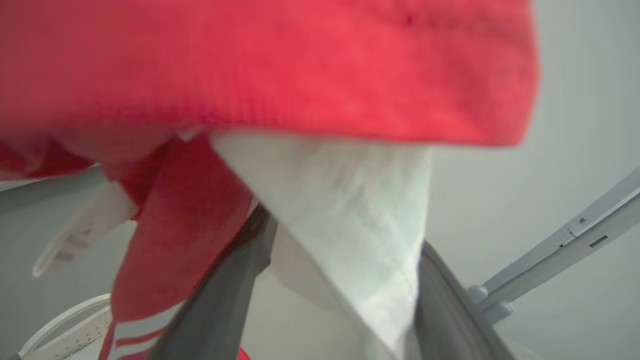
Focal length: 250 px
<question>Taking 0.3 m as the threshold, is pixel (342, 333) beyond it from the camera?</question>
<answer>Yes</answer>
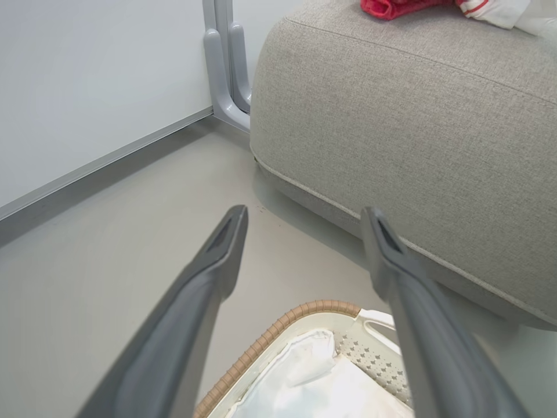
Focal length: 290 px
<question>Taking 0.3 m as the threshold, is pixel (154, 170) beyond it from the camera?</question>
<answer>Yes</answer>
